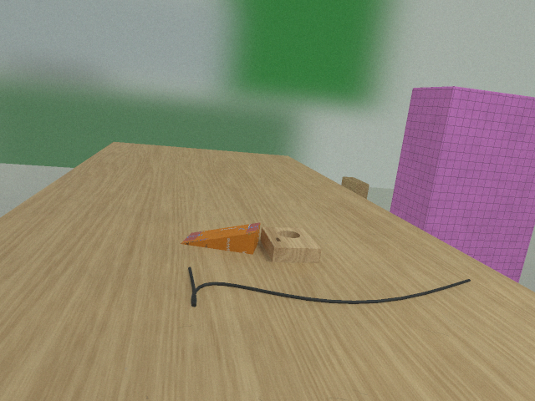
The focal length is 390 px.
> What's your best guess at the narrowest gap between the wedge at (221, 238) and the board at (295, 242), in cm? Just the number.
0.4
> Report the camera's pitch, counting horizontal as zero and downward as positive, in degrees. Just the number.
13
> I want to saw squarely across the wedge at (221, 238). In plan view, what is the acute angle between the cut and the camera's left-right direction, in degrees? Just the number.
84
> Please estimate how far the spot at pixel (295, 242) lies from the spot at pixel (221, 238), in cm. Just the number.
8.3
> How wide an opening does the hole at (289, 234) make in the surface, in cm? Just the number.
2.7
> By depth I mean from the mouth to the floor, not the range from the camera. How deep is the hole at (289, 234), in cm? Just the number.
0.8
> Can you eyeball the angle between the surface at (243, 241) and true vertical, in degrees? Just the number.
0
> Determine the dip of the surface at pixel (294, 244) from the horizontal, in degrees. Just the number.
2
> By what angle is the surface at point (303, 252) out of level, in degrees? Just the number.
89
